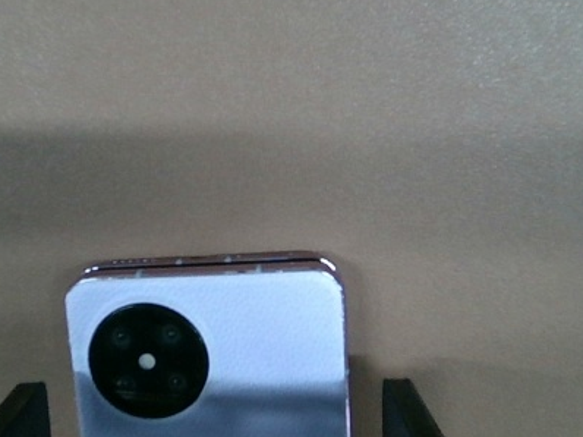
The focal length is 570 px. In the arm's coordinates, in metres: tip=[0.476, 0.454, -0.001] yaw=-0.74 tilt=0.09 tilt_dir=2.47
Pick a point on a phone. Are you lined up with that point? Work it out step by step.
Phone: at (210, 379)
Going straight down, the gripper lands at: (216, 392)
Offset right in the image ≈ 0.001 m
Offset up in the image ≈ 0.012 m
Image right, in the arm's axes = (cos(yaw), sin(yaw)) = (cos(-0.74), sin(-0.74)) = (0.738, -0.674)
Image up, in the arm's axes = (-sin(yaw), cos(yaw)) = (0.674, 0.738)
Move = offset right × image right + offset up × image up = 0.001 × (0.738, -0.674) + 0.012 × (0.674, 0.738) = (0.009, 0.008) m
Goal = tip + move = (0.476, 0.454) + (0.009, 0.008) = (0.485, 0.462) m
Length of the move = √(0.009² + 0.008²) = 0.012 m
Lined up (within 0.02 m)? 0.012 < 0.02, so yes
